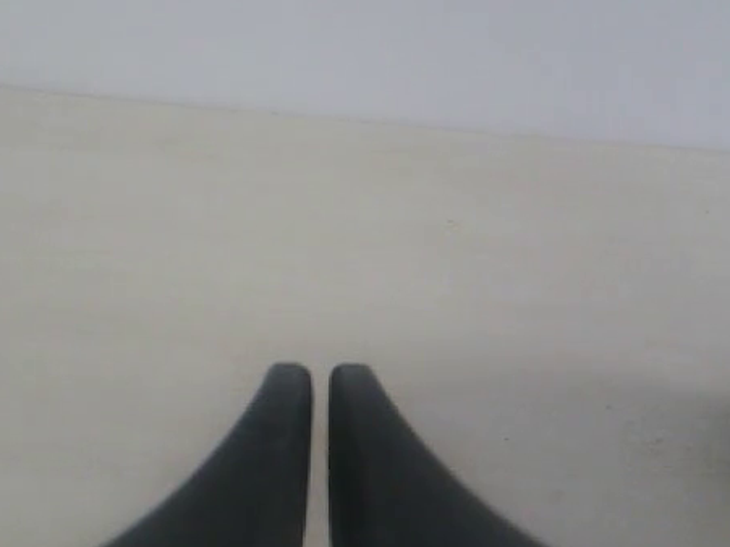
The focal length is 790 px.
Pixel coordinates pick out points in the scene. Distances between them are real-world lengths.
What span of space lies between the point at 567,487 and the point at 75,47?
51.5 cm

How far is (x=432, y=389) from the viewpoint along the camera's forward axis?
16.00 inches

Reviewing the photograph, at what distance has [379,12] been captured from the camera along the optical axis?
2.065 ft

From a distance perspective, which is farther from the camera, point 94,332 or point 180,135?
point 180,135

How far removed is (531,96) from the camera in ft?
2.210

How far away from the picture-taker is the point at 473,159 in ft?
2.109

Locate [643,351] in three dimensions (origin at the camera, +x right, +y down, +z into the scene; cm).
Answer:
(15.4, 4.3, 45.4)

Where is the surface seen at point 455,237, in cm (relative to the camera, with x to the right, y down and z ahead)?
(6.1, -2.5, 53.7)

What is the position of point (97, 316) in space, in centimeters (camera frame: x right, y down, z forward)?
(-14.4, 2.3, 42.6)

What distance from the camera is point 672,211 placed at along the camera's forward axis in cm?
60.2

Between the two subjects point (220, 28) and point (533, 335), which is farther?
point (220, 28)

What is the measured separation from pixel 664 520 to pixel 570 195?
30.4cm

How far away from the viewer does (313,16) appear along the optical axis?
2.068 feet

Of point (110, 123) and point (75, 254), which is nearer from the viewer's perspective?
point (75, 254)

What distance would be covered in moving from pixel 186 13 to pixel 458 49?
0.222m

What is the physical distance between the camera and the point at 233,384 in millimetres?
395

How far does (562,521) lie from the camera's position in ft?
1.139

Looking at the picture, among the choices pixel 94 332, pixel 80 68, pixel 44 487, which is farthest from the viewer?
pixel 80 68

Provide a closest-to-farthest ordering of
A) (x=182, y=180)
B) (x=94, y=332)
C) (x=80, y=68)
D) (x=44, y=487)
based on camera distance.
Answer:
(x=44, y=487)
(x=94, y=332)
(x=182, y=180)
(x=80, y=68)

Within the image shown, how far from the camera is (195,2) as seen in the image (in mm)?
622

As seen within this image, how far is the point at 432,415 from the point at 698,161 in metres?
0.416

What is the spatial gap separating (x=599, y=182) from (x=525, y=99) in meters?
0.099

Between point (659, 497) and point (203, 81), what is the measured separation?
1.562ft
